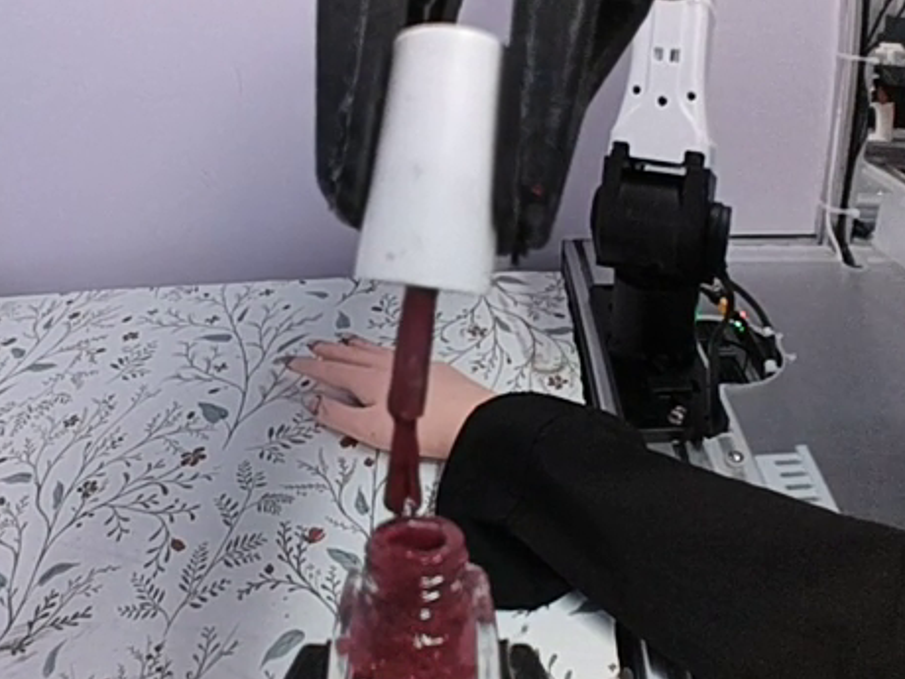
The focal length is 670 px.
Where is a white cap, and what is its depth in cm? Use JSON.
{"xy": [431, 156], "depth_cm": 7.1}
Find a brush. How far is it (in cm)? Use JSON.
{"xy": [410, 402], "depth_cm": 8.0}
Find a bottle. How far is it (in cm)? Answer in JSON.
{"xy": [414, 658], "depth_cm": 7.1}
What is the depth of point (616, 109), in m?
0.598
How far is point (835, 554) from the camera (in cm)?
23.9
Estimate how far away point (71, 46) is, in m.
0.598
